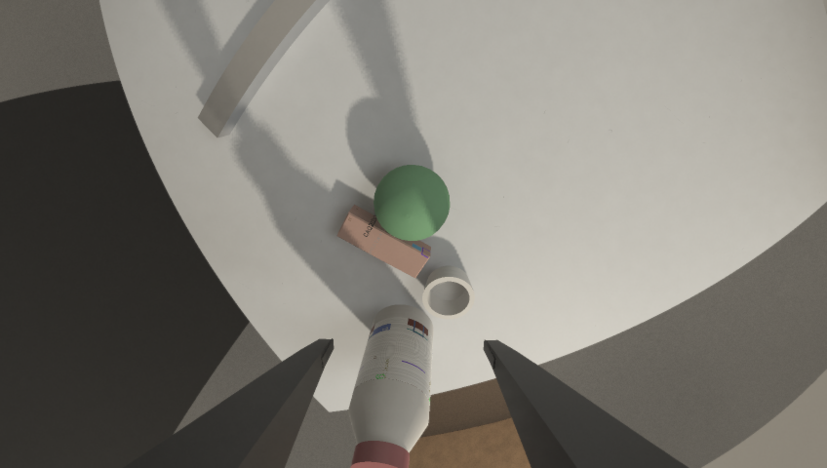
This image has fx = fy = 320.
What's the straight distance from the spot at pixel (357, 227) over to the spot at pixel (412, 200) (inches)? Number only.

2.0

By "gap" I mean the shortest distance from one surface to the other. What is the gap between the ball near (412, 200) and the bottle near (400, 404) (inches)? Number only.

2.6

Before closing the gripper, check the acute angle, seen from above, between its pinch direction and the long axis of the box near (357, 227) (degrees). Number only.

29

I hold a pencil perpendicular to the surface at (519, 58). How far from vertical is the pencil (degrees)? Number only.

0

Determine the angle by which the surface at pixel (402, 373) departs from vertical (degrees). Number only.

0

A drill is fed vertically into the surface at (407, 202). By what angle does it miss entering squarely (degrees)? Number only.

20

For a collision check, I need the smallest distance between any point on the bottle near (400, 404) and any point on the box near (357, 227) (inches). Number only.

1.3

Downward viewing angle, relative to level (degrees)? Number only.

66

